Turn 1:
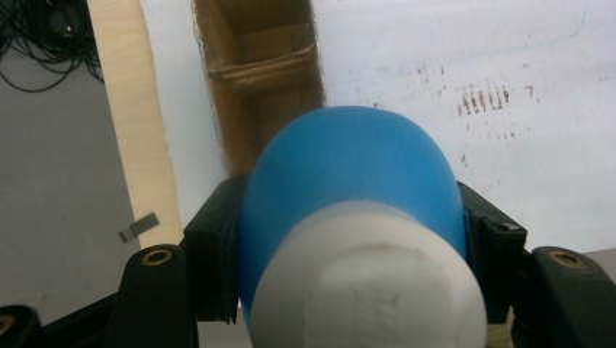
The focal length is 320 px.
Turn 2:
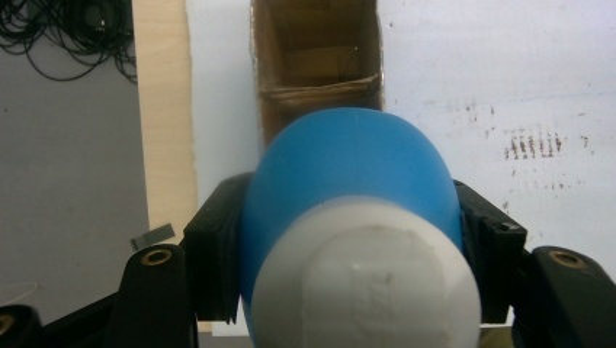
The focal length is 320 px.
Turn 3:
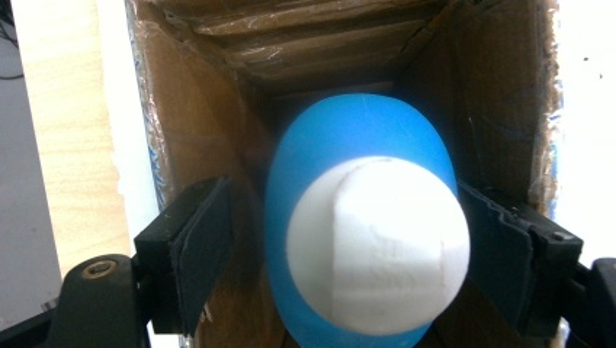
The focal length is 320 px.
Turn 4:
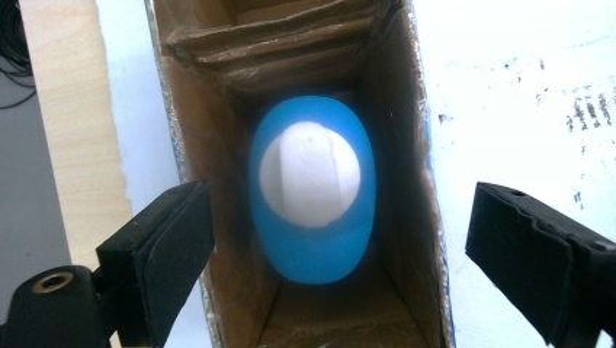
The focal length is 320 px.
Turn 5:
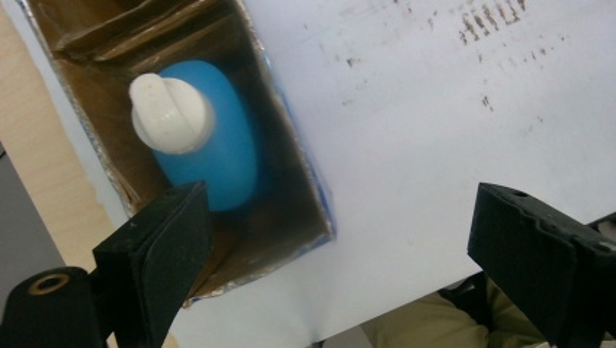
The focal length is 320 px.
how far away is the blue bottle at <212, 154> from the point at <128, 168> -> 6.1 centimetres
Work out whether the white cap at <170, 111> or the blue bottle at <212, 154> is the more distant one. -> the blue bottle
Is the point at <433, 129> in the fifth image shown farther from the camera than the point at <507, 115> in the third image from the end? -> yes
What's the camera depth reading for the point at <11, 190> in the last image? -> 102.8 centimetres
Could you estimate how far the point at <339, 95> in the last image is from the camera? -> 32.4 centimetres
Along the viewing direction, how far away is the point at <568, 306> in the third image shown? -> 6.2 centimetres
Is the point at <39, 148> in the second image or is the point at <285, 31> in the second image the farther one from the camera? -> the point at <39, 148> in the second image
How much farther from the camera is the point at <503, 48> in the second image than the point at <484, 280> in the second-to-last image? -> 11.7 centimetres
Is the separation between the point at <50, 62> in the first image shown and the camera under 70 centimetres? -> no
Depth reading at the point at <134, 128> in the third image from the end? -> 26.0 centimetres
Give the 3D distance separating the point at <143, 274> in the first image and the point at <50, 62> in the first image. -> 145.9 centimetres
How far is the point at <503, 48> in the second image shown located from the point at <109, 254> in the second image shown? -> 131.6 centimetres
